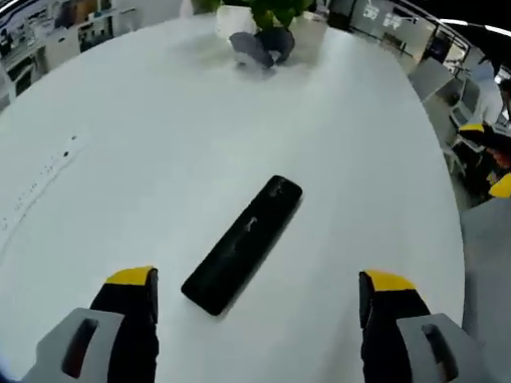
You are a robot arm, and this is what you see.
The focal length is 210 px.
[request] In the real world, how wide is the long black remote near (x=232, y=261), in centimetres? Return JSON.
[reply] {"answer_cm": 3.8}
